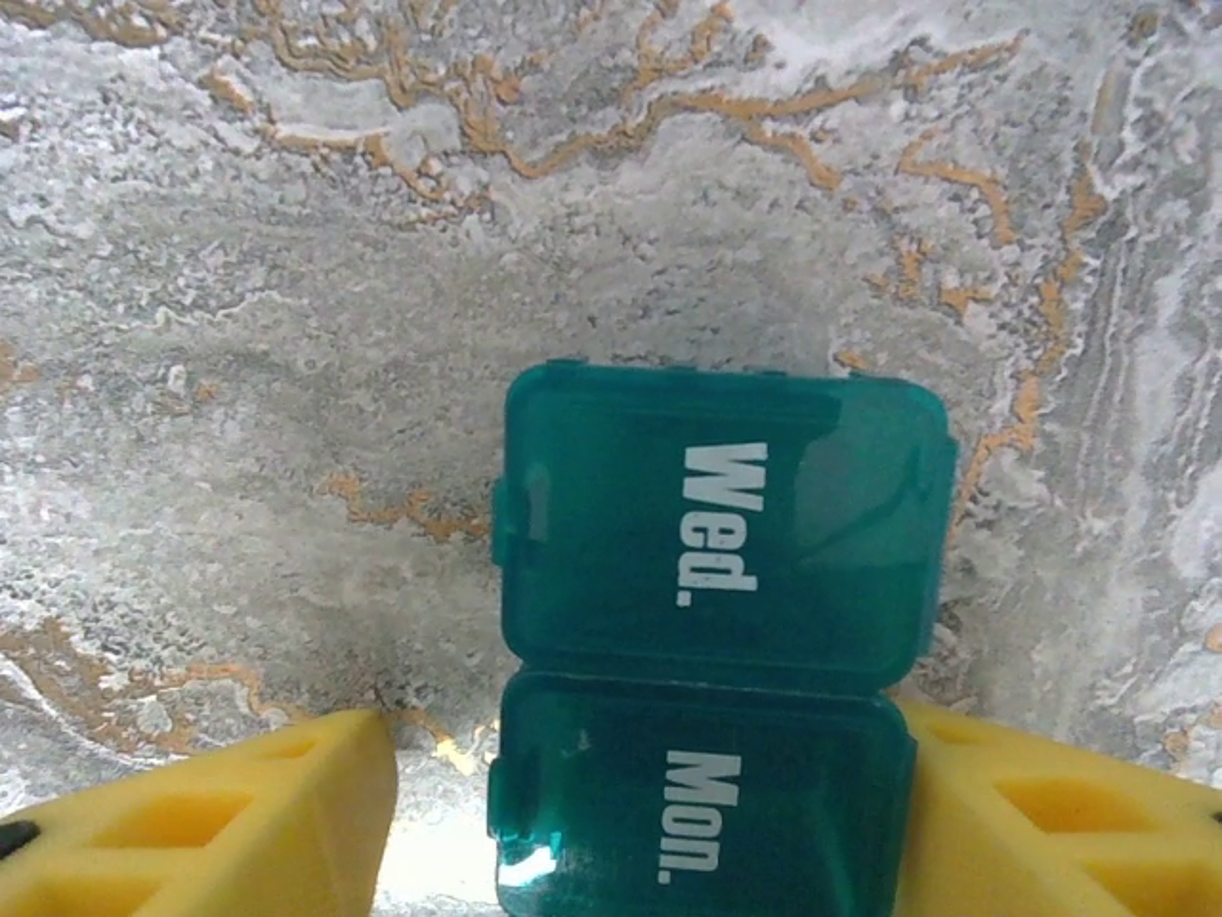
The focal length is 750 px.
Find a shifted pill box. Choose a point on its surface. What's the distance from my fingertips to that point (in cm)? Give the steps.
Where the fingertips would meet: pixel (622, 741), depth ≈ 9.3 cm
Shifted pill box: pixel (718, 539), depth ≈ 6.6 cm
Ahead = object depth - fingertip depth = 6.6 - 9.3 = -2.7 cm
Right of the fingertips ≈ 0.8 cm
Down from the fingertips ≈ -2.8 cm
Total distance = √(ahead² + right² + down²) = √((-2.7)² + 0.8² + (-2.8)²) = 4.0 cm
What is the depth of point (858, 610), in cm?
6.7
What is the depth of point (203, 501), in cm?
9.4
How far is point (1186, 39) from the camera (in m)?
0.077
